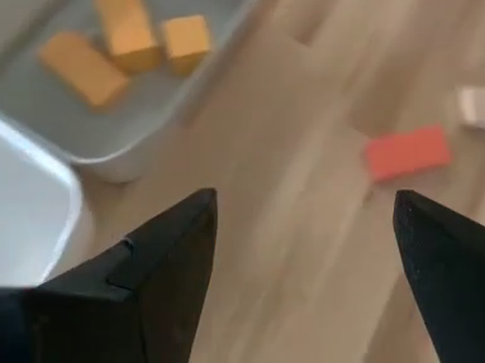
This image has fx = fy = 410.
In a swap of the orange-yellow block at 133,44 and the small pale cube at 479,99, is the small pale cube at 479,99's trip across the image toward the right or left?
left
If the photo were cut along a vertical line running between the small pale cube at 479,99 and the orange-yellow block at 133,44, which piece would hold the small pale cube at 479,99, the left or right one?
right
